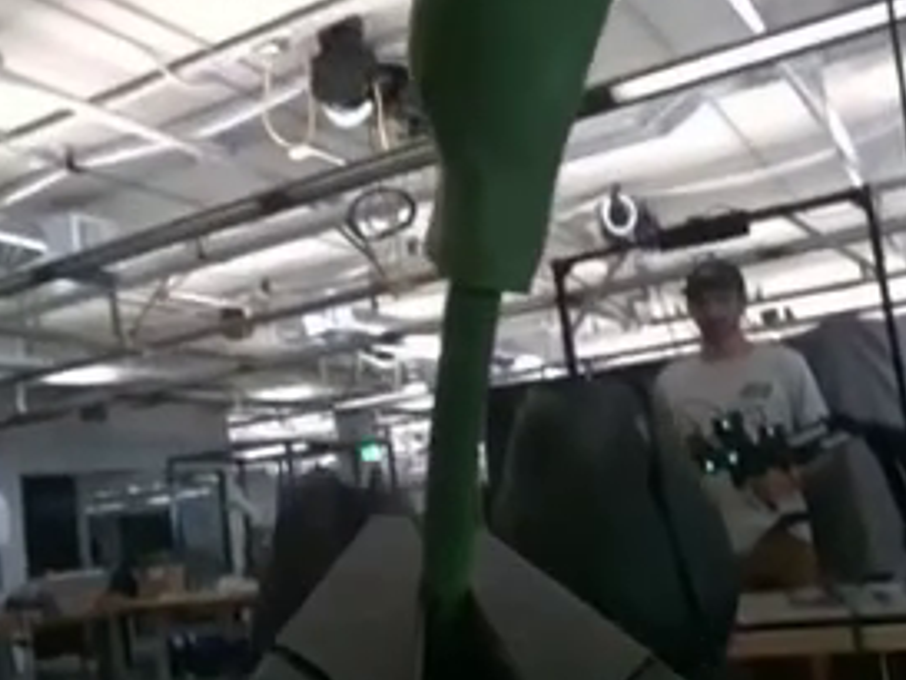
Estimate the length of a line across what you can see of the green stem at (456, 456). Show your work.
True span ≈ 2.7 cm
Edge pixels: (442, 615), (472, 288)
Apparent span = √((472 - 442)² + (615 - 288)²) = 328 px
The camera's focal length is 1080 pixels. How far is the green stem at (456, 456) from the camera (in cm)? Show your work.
Depth = focal length · true span / apparent span = 1080 · 2.7 / 328 = 8.9 cm
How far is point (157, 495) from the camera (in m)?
5.203
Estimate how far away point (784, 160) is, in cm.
497.2
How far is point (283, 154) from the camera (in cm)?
532.4
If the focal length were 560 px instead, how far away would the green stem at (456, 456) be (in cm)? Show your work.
Depth = focal length · true span / apparent span = 560 · 2.7 / 328 = 4.6 cm
